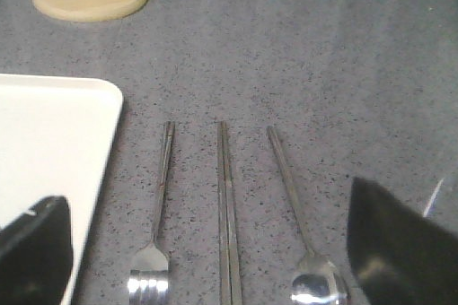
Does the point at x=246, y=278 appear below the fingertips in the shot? Yes
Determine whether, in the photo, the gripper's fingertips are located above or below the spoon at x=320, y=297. Above
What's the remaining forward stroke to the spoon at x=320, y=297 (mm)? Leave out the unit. 125
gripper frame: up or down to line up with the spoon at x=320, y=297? down
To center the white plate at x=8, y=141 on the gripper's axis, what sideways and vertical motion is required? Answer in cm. 17.1 to the left and 9.1 down
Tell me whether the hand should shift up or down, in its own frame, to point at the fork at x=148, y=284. down
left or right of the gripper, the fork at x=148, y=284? left
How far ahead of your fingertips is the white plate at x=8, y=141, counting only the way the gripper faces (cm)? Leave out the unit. 24.3
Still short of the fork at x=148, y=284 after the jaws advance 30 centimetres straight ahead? No
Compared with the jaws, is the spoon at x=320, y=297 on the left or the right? right
